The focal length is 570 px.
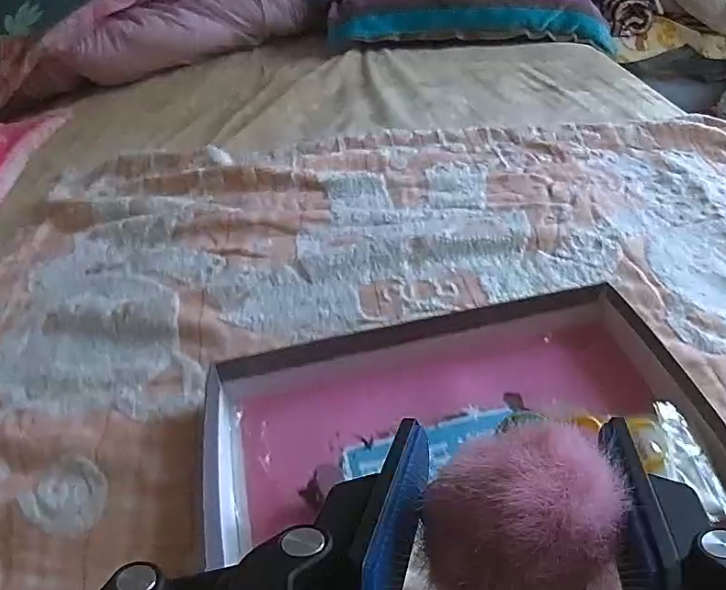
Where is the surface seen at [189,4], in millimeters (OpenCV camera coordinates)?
(-420, -628, 1104)

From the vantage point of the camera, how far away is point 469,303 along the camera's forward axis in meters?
0.46

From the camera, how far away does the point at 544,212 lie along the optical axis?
0.55 metres

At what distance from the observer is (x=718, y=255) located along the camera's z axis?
47.1 cm

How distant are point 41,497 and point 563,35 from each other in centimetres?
120.9

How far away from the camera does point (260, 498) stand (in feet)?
1.10

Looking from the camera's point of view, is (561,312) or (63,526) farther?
(561,312)

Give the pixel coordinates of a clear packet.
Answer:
(681, 451)

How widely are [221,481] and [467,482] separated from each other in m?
0.26

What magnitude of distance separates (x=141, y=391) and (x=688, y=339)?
0.43m

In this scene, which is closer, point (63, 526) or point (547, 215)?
point (63, 526)

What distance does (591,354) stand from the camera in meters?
0.39

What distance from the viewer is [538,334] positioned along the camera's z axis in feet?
1.34

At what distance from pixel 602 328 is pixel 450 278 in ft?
0.46

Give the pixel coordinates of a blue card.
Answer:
(369, 459)

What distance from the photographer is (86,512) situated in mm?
331

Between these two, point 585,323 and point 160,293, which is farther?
point 160,293

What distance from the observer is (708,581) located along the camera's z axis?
0.06 meters

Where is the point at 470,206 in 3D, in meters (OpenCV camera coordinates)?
(0.111, -0.093, 0.578)

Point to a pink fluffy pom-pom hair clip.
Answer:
(520, 520)
